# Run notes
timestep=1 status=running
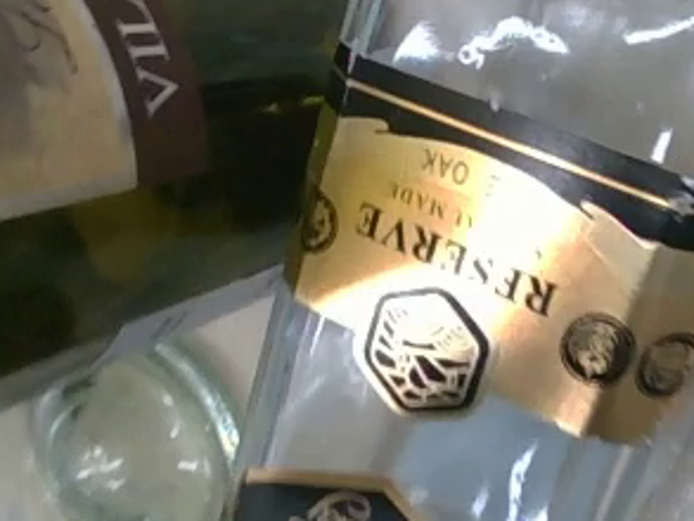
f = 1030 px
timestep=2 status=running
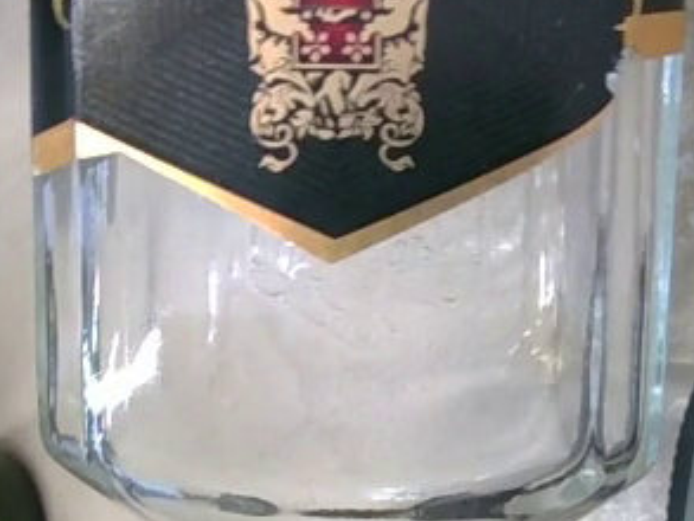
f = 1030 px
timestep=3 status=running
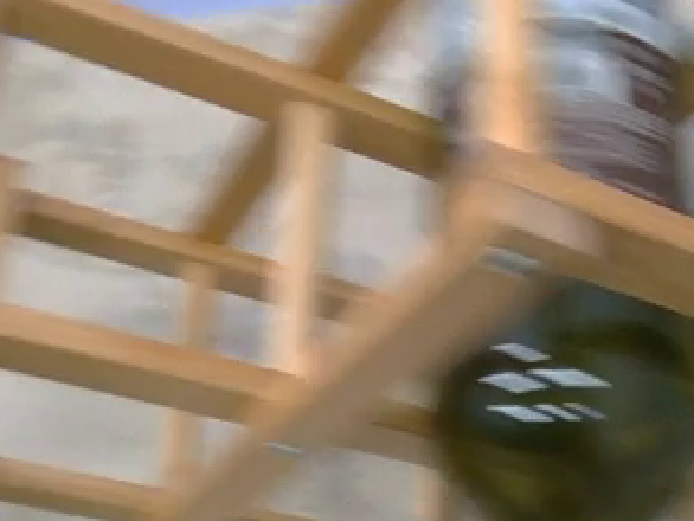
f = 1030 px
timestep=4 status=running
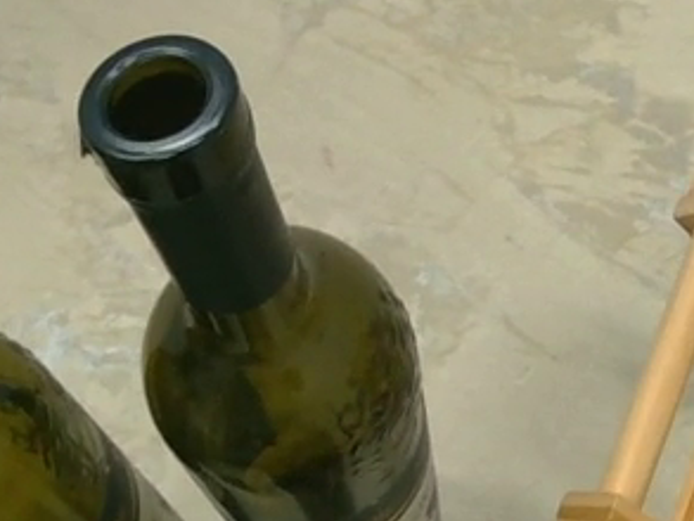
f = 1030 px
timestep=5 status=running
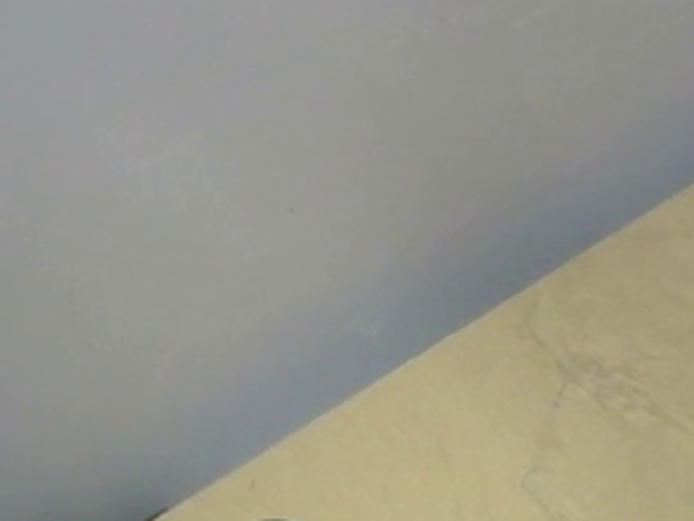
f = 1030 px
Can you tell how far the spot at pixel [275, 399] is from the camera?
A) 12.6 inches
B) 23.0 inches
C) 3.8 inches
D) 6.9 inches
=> B) 23.0 inches
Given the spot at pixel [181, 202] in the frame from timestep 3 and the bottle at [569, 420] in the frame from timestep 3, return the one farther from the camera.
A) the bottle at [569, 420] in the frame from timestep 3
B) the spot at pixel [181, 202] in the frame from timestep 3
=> B) the spot at pixel [181, 202] in the frame from timestep 3
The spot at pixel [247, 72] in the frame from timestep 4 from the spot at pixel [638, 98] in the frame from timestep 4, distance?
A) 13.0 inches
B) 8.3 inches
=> B) 8.3 inches
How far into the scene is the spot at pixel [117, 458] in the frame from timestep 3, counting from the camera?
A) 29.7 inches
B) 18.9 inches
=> B) 18.9 inches
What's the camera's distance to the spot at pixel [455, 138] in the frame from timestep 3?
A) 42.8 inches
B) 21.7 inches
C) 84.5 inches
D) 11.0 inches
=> D) 11.0 inches
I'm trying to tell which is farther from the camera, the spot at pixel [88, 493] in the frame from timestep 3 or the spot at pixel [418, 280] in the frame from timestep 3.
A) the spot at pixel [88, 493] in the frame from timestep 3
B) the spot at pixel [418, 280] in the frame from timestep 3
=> A) the spot at pixel [88, 493] in the frame from timestep 3
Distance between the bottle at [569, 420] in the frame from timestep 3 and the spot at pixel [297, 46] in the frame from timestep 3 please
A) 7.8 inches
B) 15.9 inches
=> B) 15.9 inches
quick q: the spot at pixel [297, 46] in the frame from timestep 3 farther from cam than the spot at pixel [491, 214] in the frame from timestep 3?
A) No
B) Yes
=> B) Yes
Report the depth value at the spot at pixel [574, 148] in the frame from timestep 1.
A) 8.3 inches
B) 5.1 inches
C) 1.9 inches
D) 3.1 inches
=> B) 5.1 inches
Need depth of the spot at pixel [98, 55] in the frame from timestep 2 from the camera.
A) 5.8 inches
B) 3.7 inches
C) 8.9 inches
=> B) 3.7 inches
